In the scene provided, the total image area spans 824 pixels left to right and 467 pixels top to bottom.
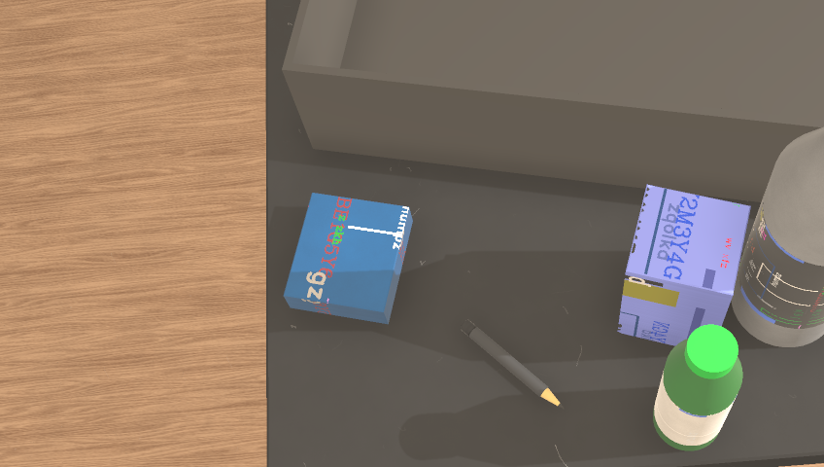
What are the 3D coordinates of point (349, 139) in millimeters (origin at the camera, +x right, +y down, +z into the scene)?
(-50, -75, 931)

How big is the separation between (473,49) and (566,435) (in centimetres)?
33.6

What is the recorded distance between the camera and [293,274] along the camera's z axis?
883mm

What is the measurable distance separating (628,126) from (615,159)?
5.0 centimetres

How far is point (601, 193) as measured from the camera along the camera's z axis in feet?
2.99

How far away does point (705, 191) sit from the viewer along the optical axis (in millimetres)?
895

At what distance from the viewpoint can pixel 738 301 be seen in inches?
33.09

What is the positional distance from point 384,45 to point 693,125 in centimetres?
29.5

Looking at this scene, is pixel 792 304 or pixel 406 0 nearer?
pixel 792 304

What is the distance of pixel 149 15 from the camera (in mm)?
1985

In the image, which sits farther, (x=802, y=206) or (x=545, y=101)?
(x=545, y=101)

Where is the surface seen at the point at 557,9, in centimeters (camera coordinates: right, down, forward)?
(12.3, -18.9, 98.5)

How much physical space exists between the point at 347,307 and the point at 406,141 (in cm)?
14.2

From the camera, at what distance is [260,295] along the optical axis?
174.4 centimetres

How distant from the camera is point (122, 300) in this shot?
5.795 feet

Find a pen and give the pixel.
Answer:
[509, 362]

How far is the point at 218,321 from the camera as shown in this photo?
5.689ft

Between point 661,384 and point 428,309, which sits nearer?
point 661,384
